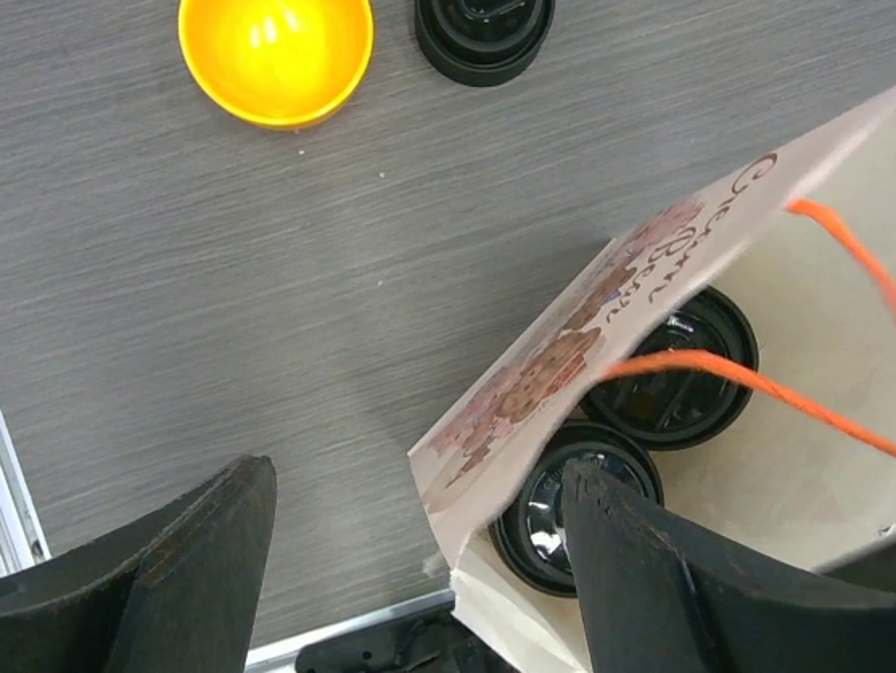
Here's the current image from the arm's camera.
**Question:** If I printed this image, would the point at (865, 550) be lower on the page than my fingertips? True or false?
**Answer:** True

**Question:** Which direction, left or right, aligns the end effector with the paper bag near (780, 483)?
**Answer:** Right

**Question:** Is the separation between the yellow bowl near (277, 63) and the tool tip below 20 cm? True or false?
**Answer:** False

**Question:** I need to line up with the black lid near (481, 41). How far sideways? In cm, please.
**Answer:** Right by 3.8 cm

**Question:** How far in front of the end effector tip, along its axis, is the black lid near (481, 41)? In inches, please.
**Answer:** 13.3 in

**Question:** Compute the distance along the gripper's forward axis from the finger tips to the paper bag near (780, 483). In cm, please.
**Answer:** 7.5 cm

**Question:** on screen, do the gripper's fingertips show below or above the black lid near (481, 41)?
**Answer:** Below

